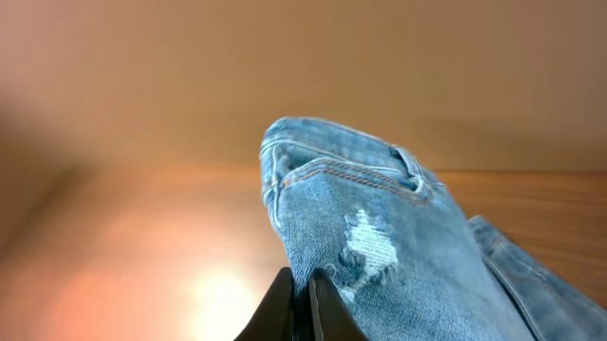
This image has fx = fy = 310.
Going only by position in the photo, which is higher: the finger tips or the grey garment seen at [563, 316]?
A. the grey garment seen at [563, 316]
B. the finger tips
B
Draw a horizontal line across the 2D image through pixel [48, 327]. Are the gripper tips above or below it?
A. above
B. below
A
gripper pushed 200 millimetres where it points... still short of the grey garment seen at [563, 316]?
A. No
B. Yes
A
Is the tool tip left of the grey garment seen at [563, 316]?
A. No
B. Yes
B
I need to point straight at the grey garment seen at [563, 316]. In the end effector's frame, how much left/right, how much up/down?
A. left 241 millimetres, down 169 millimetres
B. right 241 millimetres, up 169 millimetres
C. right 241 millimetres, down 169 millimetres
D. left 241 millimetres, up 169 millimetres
C
